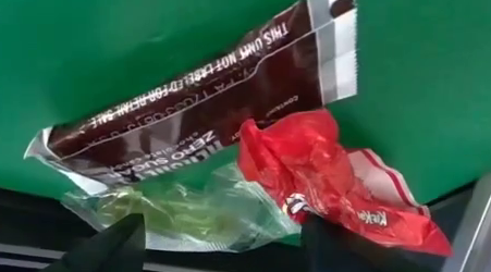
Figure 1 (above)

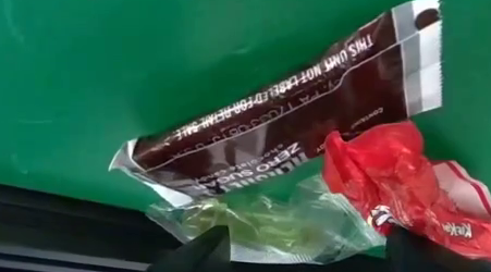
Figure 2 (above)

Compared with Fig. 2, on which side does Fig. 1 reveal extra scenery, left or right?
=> Right.
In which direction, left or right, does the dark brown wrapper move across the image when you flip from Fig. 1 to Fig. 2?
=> Right.
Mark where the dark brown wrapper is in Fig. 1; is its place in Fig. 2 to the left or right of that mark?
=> Right.
